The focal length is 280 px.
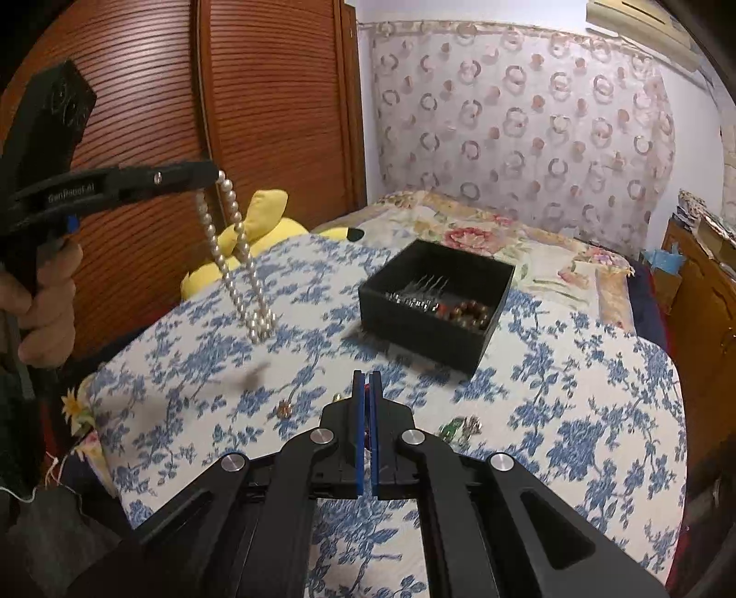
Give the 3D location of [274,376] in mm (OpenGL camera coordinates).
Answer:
(-90, -65, -264)

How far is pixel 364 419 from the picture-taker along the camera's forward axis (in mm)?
91

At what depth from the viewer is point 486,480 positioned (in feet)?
0.20

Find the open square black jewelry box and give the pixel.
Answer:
[437, 303]

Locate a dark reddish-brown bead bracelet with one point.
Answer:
[467, 313]

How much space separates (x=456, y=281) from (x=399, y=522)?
0.890 feet

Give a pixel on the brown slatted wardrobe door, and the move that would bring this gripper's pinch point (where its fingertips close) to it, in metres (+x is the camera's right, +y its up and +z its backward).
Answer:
(267, 115), offset (-0.363, 0.749, -0.681)

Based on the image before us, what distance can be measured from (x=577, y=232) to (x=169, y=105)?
2368mm

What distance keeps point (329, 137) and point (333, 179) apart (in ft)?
0.69

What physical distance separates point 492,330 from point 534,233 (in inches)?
46.13

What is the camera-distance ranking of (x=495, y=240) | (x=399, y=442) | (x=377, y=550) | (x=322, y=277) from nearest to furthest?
1. (x=399, y=442)
2. (x=377, y=550)
3. (x=322, y=277)
4. (x=495, y=240)

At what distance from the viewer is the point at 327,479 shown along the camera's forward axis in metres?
0.07

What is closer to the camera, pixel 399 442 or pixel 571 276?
pixel 399 442

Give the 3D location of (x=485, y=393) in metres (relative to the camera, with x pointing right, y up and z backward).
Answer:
(0.107, -0.074, -0.231)

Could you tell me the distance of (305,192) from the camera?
1.14 m

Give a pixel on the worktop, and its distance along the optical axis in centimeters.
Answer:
[574,395], 21.1 centimeters

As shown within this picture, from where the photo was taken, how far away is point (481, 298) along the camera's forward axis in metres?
0.32

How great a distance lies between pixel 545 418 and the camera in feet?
0.66

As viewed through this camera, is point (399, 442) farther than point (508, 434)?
No

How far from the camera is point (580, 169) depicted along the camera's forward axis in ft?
4.34

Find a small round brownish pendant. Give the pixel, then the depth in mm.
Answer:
[284,409], 232 mm

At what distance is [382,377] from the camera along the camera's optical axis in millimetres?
255
